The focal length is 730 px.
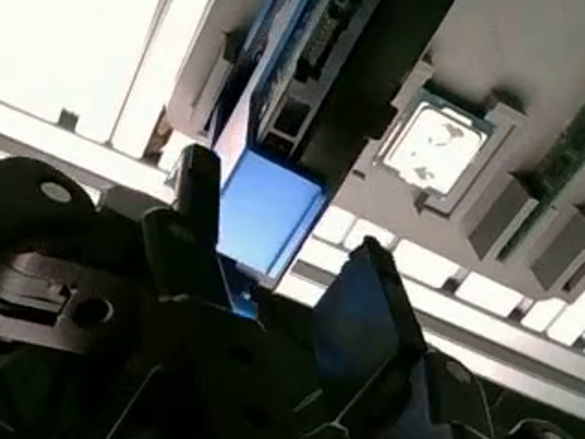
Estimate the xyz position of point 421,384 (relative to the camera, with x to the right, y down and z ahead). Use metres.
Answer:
(0.021, 0.027, 0.118)

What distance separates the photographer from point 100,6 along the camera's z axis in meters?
0.300

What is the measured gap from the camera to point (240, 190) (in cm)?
16.6

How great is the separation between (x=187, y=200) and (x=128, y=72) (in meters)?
0.199

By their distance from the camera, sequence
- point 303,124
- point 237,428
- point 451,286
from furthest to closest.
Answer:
point 451,286, point 303,124, point 237,428

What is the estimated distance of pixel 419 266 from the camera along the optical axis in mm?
363

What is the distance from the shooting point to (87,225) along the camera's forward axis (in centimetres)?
10.7

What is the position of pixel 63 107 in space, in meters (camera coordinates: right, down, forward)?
(-0.101, -0.049, 0.319)

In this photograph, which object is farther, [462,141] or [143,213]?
[462,141]

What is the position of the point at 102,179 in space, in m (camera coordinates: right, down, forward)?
(-0.088, -0.018, 0.335)

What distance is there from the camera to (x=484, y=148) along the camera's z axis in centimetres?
31.9

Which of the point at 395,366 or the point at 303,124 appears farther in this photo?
the point at 303,124

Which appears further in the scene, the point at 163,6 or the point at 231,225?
the point at 163,6

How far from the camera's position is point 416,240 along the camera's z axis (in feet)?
1.142

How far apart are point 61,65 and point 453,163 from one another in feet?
0.561

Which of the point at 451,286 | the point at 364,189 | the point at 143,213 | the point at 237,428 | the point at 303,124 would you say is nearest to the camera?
the point at 237,428

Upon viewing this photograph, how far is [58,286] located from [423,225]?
258 mm

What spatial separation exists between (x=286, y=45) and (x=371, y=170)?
0.154m

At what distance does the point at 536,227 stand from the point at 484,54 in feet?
0.247

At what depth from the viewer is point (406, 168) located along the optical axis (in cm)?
31.7

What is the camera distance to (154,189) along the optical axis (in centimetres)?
33.8

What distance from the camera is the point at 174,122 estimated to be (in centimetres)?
31.8

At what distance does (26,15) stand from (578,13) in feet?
0.728
